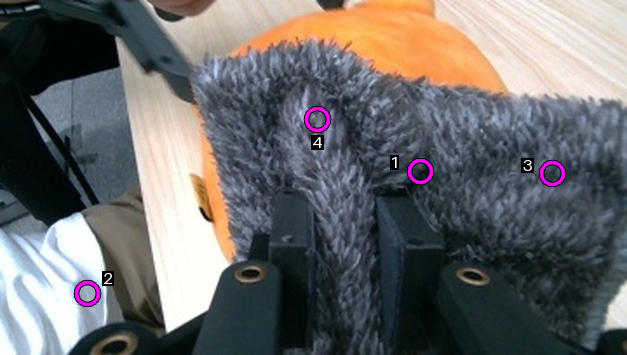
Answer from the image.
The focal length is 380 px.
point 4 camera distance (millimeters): 81
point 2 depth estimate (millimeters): 290
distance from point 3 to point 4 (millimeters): 49
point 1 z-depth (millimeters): 83
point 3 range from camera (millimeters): 78
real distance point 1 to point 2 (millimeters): 304
